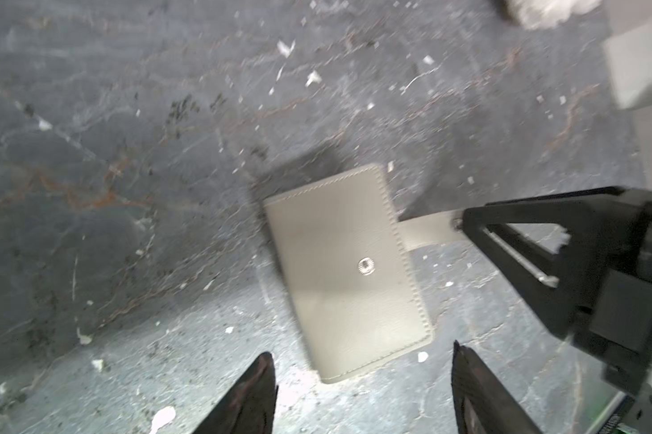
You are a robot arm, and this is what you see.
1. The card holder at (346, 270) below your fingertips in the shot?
No.
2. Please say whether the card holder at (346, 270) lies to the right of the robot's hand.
No.
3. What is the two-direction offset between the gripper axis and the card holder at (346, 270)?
Left by 1.1 centimeters, then down by 2.0 centimeters.
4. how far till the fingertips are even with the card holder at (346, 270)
About 7.3 centimeters.
